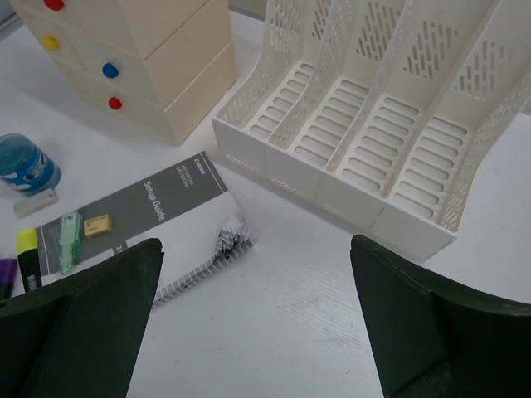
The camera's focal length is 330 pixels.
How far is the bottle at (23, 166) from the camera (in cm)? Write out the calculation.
True span ≈ 6.0 cm
Opposite edges: (8, 184), (38, 149)
Apparent span = sqrt((38 - 8)^2 + (184 - 149)^2) = 46 px
Depth = focal length * true span / apparent span = 330 * 6.0 / 46 = 43.0 cm
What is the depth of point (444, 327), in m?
0.07
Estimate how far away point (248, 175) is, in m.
0.49
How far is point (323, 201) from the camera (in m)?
0.44
